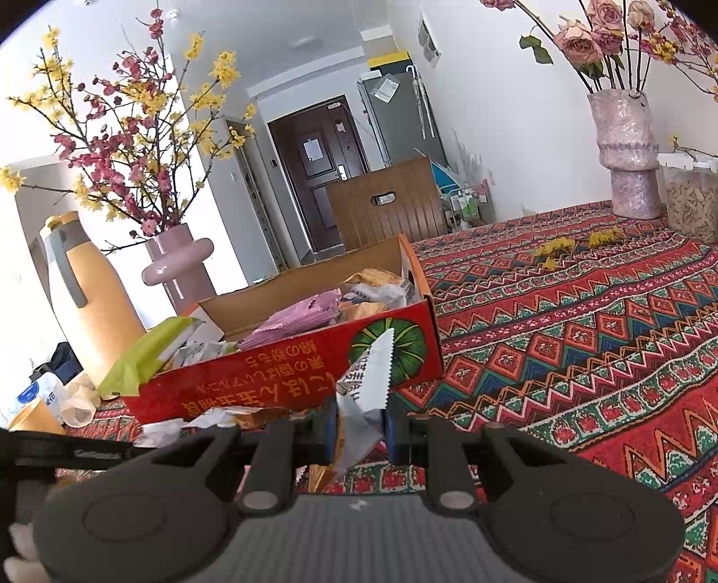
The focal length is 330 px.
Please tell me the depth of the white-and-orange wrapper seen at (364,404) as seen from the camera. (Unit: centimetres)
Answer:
Around 12.3cm
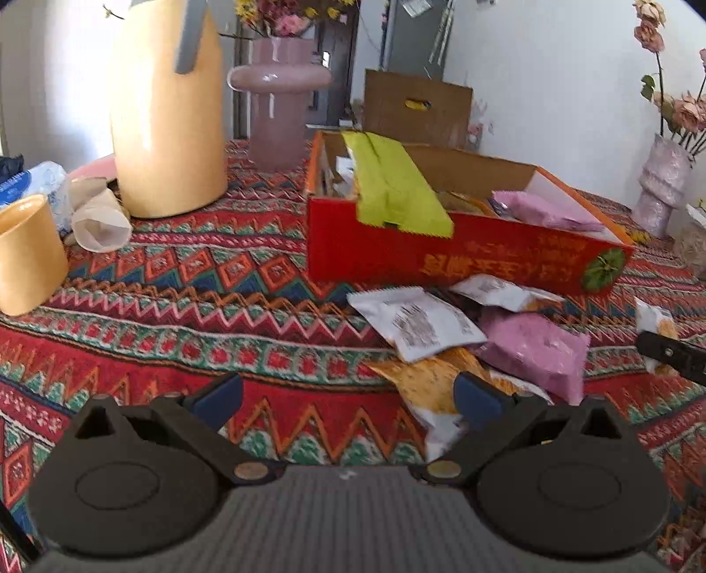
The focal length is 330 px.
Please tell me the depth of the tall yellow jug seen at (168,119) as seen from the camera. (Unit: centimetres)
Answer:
Around 25.5cm
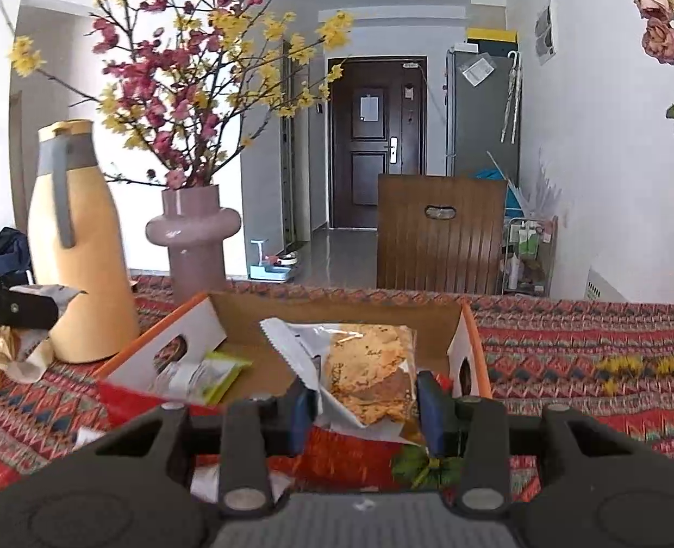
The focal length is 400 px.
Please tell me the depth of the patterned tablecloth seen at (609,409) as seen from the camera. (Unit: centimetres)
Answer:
Around 33.1cm
